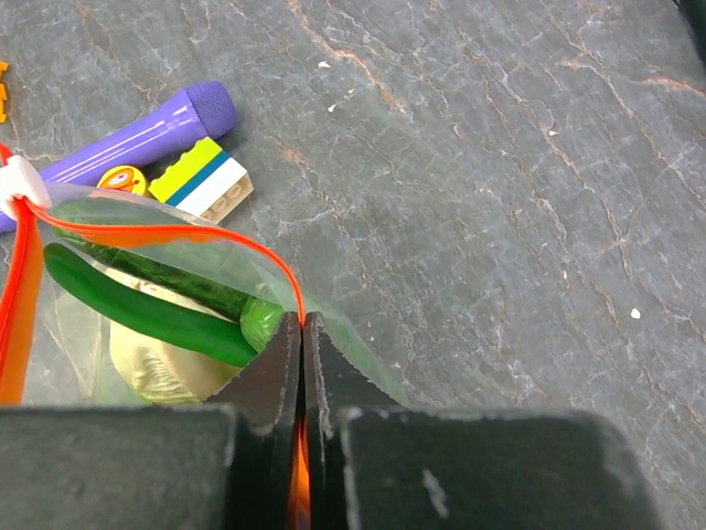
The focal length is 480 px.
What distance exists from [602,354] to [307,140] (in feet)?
0.920

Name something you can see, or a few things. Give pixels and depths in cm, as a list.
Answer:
- zipper (164, 235): 13.2 cm

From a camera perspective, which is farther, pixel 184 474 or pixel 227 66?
pixel 227 66

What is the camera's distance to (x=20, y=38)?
438 millimetres

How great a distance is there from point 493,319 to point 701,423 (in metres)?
0.150

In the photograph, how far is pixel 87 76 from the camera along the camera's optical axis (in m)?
0.425

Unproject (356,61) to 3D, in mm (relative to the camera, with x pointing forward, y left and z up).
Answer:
(431, -3, 183)

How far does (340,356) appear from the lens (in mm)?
105

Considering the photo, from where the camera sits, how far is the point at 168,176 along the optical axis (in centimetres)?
36.0

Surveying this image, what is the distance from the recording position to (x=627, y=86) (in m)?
0.426

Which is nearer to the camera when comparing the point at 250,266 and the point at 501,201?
the point at 250,266

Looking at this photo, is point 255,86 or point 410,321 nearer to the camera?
point 410,321

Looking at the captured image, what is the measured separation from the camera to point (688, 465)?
0.336 meters

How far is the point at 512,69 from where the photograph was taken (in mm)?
430

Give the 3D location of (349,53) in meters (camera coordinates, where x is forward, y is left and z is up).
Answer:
(0.434, 0.004, 0.192)

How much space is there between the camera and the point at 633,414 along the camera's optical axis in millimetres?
345

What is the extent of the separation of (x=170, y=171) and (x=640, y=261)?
0.366 metres

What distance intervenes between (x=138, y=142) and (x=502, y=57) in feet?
1.054
